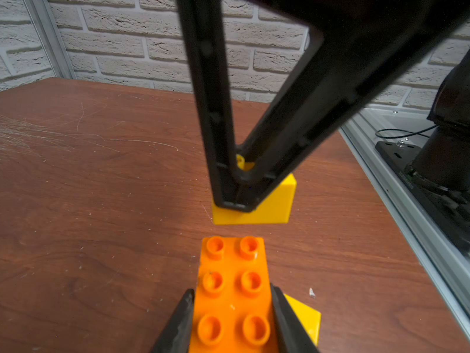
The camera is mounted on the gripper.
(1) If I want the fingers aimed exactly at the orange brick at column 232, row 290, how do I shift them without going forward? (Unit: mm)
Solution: Left: 1 mm; up: 6 mm
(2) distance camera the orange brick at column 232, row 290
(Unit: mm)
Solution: Approximately 90 mm
